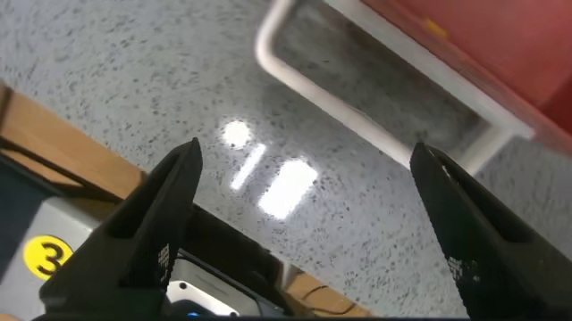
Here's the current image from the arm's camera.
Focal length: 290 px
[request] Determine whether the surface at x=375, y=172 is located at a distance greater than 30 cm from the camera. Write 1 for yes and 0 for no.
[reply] 0
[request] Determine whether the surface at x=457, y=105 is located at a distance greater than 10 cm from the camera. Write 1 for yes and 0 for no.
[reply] 1
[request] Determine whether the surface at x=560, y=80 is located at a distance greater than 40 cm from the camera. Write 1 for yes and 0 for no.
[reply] 0
